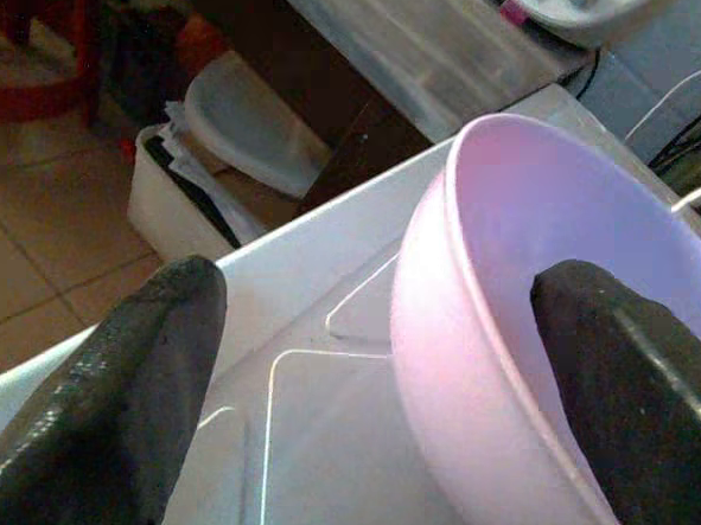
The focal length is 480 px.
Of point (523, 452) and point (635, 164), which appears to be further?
point (635, 164)

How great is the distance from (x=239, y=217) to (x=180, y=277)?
721mm

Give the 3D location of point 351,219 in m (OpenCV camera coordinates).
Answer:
(0.000, -0.017, 0.186)

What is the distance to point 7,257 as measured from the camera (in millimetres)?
837

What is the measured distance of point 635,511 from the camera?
0.228 feet

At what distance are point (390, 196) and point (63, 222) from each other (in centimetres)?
91.0

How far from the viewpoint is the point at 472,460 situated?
0.275ft

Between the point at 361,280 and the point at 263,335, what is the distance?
4.6cm

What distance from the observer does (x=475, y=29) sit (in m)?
0.480

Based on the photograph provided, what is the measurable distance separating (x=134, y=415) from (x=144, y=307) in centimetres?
1.6

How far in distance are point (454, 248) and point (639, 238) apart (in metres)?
0.117

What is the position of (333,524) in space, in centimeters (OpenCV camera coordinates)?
(-0.4, 6.0, 11.1)

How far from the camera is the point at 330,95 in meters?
0.337

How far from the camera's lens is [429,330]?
93 mm

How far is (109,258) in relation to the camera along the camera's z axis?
92.0cm

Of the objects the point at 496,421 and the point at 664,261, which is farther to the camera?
the point at 664,261

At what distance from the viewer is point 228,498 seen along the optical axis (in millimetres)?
106

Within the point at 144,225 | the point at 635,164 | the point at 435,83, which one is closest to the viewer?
the point at 435,83

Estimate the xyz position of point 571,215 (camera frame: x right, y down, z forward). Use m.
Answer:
(0.077, -0.017, 0.167)

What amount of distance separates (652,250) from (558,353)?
10.9cm

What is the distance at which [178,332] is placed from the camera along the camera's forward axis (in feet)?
0.244

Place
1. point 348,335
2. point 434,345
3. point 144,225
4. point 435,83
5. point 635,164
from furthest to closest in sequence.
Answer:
1. point 144,225
2. point 635,164
3. point 435,83
4. point 348,335
5. point 434,345

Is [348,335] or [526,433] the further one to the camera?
[348,335]
